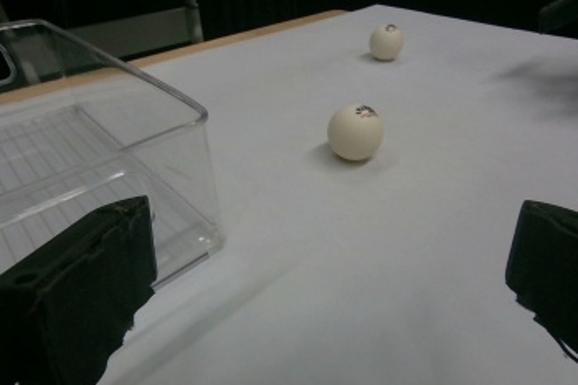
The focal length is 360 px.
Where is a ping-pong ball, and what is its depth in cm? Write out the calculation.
Location: (354, 133)
Opposite edges: (327, 132), (382, 132)
Apparent size = 382 - 327 = 55 px
Real size ≈ 3.8 cm
Distance = focal length · real size / apparent size = 360 · 3.8 / 55 = 24.9 cm
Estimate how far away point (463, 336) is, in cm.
16.1
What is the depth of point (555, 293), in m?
0.07
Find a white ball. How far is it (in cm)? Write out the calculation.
Location: (385, 37)
Opposite edges: (370, 42), (402, 42)
Apparent size = 402 - 370 = 32 px
Real size ≈ 3.6 cm
Distance = focal length · real size / apparent size = 360 · 3.6 / 32 = 40.5 cm
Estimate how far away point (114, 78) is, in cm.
22.9
